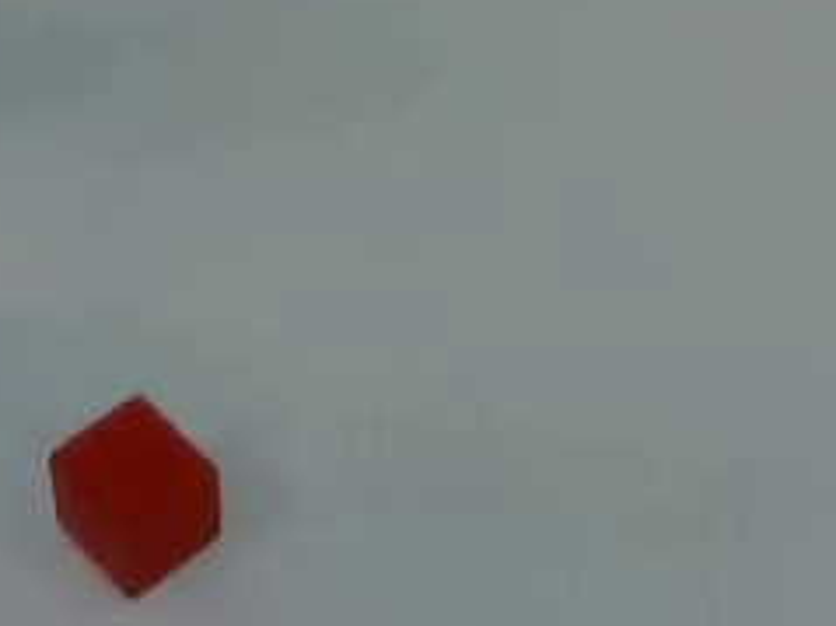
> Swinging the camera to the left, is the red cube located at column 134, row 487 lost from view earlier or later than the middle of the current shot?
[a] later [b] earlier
a
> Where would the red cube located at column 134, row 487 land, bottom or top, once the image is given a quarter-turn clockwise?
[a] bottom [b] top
b
